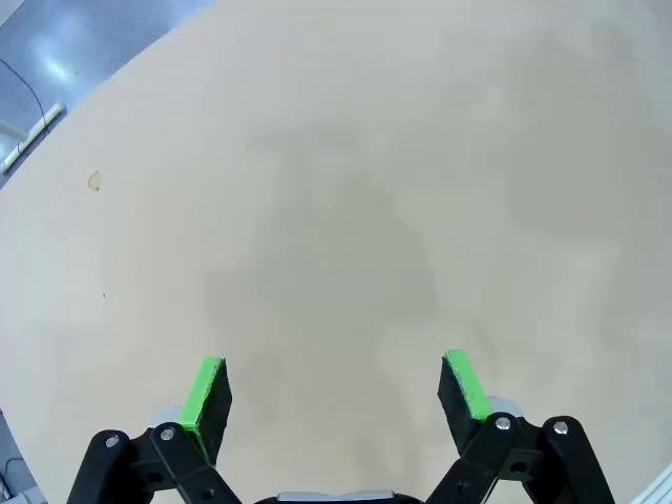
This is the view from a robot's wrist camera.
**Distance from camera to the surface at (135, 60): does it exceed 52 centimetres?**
no

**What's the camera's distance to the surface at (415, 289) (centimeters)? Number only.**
24.8

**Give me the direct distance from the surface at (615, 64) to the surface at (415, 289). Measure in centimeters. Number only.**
28.7

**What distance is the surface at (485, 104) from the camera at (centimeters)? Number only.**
25.8

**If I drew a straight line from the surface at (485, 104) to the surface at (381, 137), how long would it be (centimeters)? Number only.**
8.6

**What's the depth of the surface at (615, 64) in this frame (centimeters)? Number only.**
24.8

